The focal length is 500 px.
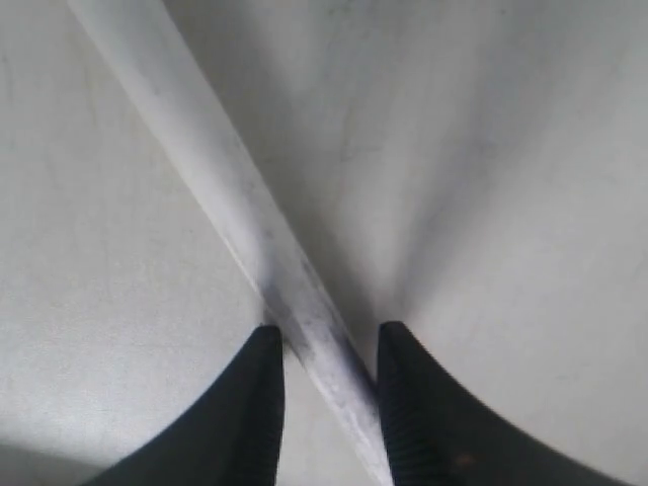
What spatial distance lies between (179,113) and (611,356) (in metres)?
0.135

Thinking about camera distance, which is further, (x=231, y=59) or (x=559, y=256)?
(x=559, y=256)

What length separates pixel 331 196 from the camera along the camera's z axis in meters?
0.114

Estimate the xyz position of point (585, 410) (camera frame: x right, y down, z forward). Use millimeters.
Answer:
(80, 56, 152)

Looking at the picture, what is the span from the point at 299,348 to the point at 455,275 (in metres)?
0.044

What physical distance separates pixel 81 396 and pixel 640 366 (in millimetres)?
155

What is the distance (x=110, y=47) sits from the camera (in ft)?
0.309

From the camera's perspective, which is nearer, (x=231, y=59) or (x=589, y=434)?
(x=231, y=59)

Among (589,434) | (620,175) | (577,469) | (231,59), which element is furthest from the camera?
(589,434)

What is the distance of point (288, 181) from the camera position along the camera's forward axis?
0.111 metres

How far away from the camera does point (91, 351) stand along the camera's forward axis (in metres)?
0.119

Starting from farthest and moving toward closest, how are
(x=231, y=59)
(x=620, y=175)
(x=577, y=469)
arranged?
1. (x=620, y=175)
2. (x=231, y=59)
3. (x=577, y=469)

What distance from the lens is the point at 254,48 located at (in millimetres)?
100

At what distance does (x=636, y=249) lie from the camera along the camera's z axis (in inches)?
5.22

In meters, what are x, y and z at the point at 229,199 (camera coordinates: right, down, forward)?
(-0.020, -0.005, 0.106)

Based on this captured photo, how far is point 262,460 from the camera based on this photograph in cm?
8.9

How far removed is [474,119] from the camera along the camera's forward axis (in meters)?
0.112

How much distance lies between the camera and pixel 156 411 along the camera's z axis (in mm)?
128

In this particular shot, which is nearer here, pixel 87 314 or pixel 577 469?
pixel 577 469

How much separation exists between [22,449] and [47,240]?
5.8 cm

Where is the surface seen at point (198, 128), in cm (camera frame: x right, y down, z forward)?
(-2.5, -1.9, 10.1)

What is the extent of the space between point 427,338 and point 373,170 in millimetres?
50

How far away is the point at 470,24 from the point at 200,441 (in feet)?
0.304
